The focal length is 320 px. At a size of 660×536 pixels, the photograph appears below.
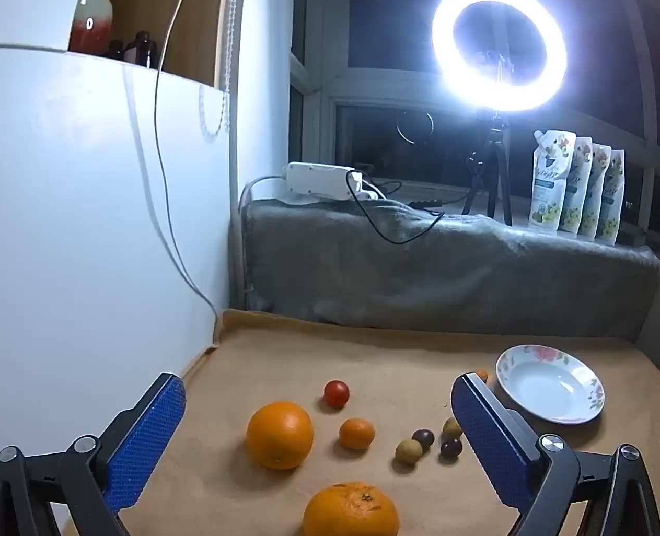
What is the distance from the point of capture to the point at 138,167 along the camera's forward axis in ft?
0.870

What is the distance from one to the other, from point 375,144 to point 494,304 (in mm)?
888

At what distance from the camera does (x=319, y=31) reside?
37.54 inches

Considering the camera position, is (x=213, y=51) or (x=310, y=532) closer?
(x=310, y=532)

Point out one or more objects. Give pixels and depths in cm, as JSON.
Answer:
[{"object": "white floral plate", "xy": [551, 390], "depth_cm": 35.3}, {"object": "white wall", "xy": [63, 223], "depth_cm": 18.2}, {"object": "tripod", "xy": [497, 150], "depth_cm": 50.6}, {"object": "flatter mandarin", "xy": [351, 520], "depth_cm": 17.0}, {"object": "small tangerine", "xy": [356, 432], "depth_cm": 28.7}, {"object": "grey blanket-covered ledge", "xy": [429, 270], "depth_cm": 45.7}]

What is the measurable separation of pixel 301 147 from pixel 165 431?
3.694ft

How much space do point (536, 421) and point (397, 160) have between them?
3.475ft

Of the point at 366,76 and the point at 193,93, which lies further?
the point at 366,76

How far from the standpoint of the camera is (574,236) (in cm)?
48.4

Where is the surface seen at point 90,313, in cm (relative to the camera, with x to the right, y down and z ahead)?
(-20.5, 3.7, 21.8)

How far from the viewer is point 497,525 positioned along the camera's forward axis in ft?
0.610

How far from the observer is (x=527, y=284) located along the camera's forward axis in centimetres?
43.9

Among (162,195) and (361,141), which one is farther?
(361,141)

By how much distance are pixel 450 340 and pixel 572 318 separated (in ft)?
0.813

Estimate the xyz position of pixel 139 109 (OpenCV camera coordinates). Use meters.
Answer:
(-0.184, -0.158, 0.247)

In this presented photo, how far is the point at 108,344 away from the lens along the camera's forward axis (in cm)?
23.9

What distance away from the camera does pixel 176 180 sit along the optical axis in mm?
336

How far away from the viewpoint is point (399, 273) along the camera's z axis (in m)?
0.462
